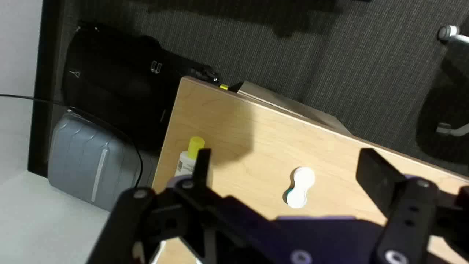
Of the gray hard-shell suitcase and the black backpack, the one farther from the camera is the gray hard-shell suitcase.
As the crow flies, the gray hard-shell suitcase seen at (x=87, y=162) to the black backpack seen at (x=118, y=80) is 38.7 cm.
